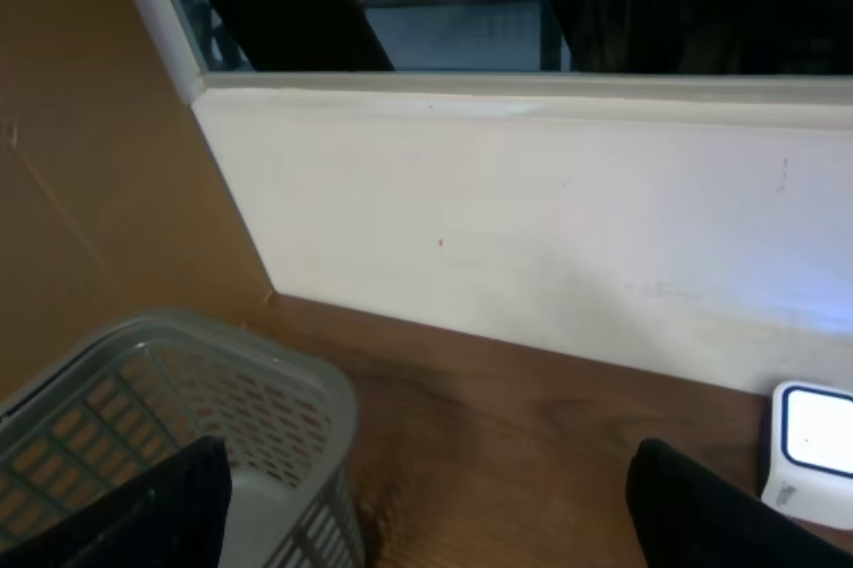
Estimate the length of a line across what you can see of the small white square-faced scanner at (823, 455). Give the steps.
Real span ≈ 13.8 cm
Opposite edges: (816, 523), (831, 388)
Apparent span = √((831 - 816)² + (523 - 388)²) = 136 px
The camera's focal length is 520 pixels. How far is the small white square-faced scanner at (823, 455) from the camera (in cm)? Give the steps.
Distance from the camera = focal length × real span / apparent span = 520 × 13.8 / 136 = 52.8 cm
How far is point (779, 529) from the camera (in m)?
0.061
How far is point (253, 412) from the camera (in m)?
0.513
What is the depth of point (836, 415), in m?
0.524
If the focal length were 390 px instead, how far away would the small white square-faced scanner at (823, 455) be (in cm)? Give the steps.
Distance from the camera = focal length × real span / apparent span = 390 × 13.8 / 136 = 39.6 cm
